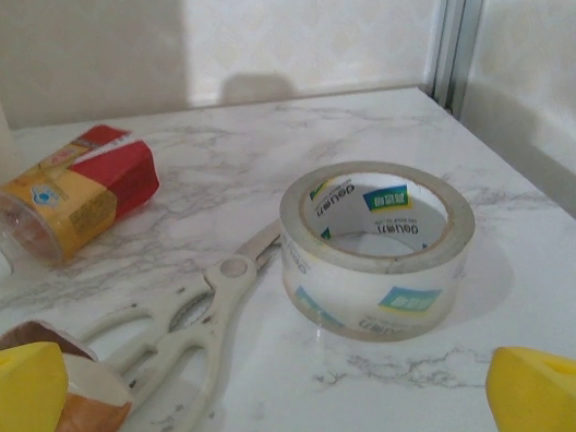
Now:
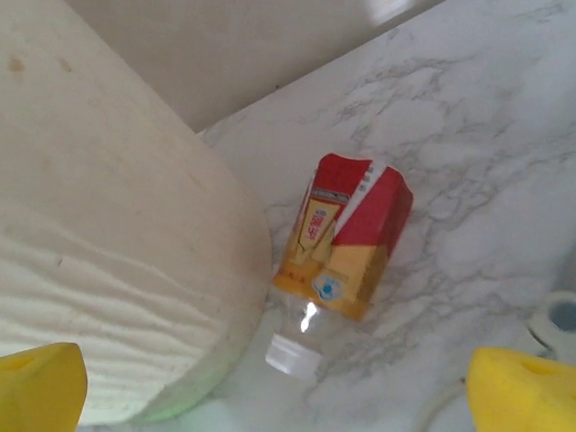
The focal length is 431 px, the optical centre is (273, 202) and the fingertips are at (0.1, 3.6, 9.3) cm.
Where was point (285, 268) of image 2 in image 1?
[14, 179]
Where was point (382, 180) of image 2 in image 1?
[133, 146]
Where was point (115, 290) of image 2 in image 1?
out of view
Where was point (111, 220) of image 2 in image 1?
out of view
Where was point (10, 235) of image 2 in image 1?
out of view
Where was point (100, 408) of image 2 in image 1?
out of view
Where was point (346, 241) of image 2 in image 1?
[81, 171]
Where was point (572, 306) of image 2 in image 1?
[239, 263]
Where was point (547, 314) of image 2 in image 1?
[220, 266]
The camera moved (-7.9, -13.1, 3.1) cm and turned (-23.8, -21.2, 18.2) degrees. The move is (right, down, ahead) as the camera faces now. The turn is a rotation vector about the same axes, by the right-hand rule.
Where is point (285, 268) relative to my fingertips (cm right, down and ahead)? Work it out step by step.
Same point in image 1: (14, 179)
Lens distortion: small
Without the rotation = (14, 179) rotated by (23.8, 21.2, -18.2) degrees = (165, 59)
Shift in y = 59 - 268 = -209 px
Pixels from centre = 59 - 202 = -143 px
Depth = (focal length · move down - pixels from centre · move ahead) / shift = (431 · (-13.1) - (-143) · 3.1) / (-209) = (-5646.1 - (-443.3)) / (-209) = -5202.8 / (-209) = 24.9 cm
Right of the camera = (x - centre x) · depth / focal length = (285 - 273) · 24.9 / 431 = 0.7 cm
Down from the camera = (y - centre y) · depth / focal length = (268 - 202) · 24.9 / 431 = 3.8 cm
From the fingertips = (right, down, depth) - fingertips = (0.7, 3.8, 24.9) - (0.1, 3.6, 9.3) = (0.6, 0.2, 15.6) cm
Between the fingers? no
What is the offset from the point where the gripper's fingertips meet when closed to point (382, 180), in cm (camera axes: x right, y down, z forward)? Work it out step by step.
Same point in image 1: (133, 146)
Lens distortion: small
Without the rotation = (133, 146) rotated by (23.8, 21.2, -18.2) degrees = (248, -20)
Shift in y = -20 - 180 = -200 px
Pixels from centre = -20 - 202 = -222 px
Depth = (focal length · move down - pixels from centre · move ahead) / shift = (431 · (-13.1) - (-222) · 3.1) / (-200) = (-5646.1 - (-688.2)) / (-200) = -4957.9 / (-200) = 24.8 cm
Right of the camera = (x - centre x) · depth / focal length = (382 - 273) · 24.8 / 431 = 6.3 cm
Down from the camera = (y - centre y) · depth / focal length = (180 - 202) · 24.8 / 431 = -1.3 cm
From the fingertips = (right, down, depth) - fingertips = (6.3, -1.3, 24.8) - (0.1, 3.6, 9.3) = (6.2, -4.9, 15.5) cm
Between the fingers? no
